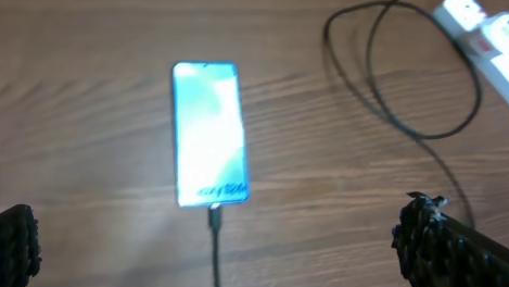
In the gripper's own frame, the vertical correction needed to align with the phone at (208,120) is 12.0cm down.
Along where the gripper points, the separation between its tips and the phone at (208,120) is 26.9cm.
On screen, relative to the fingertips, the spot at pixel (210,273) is lower.
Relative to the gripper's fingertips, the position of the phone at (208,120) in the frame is higher.
